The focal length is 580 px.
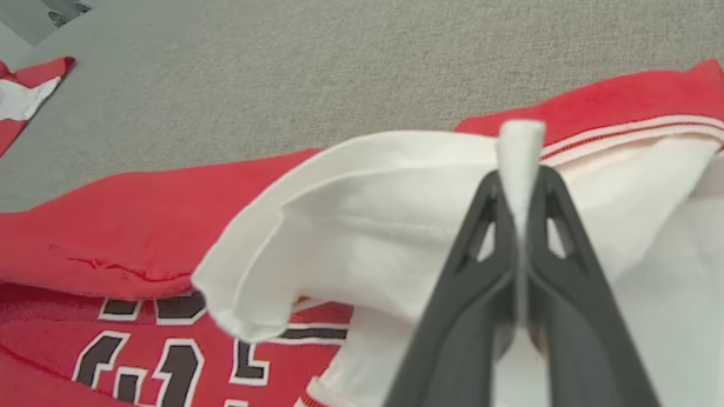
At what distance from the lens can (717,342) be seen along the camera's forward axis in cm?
14.9

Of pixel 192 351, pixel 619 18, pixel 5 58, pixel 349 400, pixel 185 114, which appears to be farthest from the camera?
pixel 5 58

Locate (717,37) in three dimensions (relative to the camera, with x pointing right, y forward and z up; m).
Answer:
(0.139, 0.201, 0.065)

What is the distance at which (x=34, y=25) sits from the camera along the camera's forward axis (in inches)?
42.91

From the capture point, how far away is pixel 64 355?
315 mm

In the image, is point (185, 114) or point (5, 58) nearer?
point (185, 114)

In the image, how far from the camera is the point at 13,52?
1.050m

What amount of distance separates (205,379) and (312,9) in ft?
0.770

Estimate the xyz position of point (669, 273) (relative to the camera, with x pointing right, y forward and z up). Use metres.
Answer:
(0.092, 0.165, -0.022)

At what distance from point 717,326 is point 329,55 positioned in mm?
249

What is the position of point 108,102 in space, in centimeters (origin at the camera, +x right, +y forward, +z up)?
(-17.6, 45.4, 7.3)

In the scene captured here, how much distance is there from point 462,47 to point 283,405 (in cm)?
17.3

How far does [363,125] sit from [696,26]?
0.157 meters

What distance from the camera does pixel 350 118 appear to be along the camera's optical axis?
293mm

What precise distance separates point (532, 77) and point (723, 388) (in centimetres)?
14.6

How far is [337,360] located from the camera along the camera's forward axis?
0.202 meters

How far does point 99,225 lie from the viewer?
12.35 inches

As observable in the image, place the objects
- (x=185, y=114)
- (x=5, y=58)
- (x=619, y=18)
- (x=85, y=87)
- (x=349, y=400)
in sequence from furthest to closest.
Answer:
(x=5, y=58) → (x=85, y=87) → (x=185, y=114) → (x=619, y=18) → (x=349, y=400)

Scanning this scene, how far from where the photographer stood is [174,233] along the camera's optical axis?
283 mm

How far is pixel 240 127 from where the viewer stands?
34.0 cm

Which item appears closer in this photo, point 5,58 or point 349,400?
point 349,400

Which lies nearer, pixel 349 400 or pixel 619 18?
pixel 349 400

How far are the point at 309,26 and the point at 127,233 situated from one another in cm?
16.0
